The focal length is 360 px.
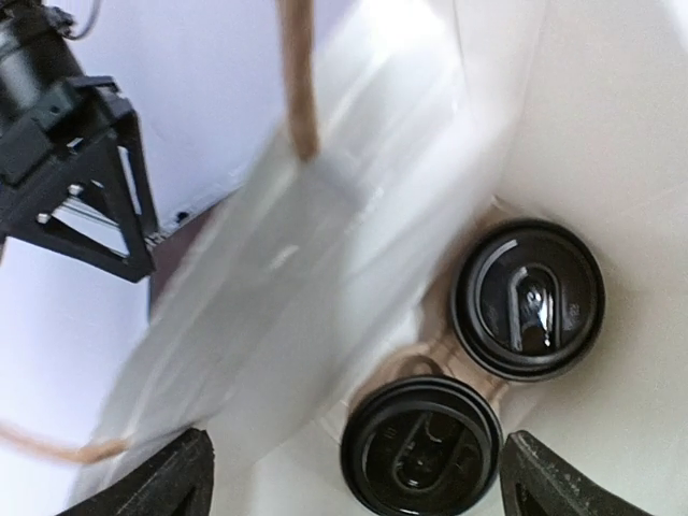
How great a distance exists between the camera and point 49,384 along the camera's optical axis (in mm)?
407

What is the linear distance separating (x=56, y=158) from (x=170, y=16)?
0.335m

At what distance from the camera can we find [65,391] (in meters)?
0.424

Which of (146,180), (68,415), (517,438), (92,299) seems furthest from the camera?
(92,299)

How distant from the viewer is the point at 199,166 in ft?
1.806

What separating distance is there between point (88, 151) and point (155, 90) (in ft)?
1.255

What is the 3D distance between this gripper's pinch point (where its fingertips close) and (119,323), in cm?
63.5

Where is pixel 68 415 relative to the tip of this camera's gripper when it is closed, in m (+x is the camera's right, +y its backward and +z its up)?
(-0.448, -0.321, -0.177)

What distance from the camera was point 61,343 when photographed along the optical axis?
0.448 m

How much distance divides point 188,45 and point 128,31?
8.0 centimetres

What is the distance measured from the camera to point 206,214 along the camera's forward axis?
1.850ft

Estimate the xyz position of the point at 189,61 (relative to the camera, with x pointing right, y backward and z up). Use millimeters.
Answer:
(-206, -374, 261)

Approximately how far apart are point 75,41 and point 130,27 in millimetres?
79

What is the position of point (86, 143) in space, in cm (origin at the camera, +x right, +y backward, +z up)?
(-10.8, -11.3, 5.1)

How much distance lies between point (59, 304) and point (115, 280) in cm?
13.1

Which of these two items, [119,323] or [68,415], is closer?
[68,415]

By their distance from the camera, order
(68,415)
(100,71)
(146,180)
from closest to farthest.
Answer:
(146,180)
(100,71)
(68,415)

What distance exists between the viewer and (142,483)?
0.061m

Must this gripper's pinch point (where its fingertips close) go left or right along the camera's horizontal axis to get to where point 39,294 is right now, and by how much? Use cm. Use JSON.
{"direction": "left", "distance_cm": 51.3}

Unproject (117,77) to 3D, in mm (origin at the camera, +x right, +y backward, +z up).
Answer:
(-309, -361, 251)

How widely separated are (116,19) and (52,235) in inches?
13.70

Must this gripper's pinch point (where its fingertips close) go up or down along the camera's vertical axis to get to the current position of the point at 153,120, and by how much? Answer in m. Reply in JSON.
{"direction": "up", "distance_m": 0.269}

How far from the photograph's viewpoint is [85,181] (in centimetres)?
11.8

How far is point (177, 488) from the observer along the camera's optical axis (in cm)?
7.0

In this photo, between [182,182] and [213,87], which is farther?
[182,182]

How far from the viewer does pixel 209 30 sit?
34.2cm

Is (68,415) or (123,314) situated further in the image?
(123,314)
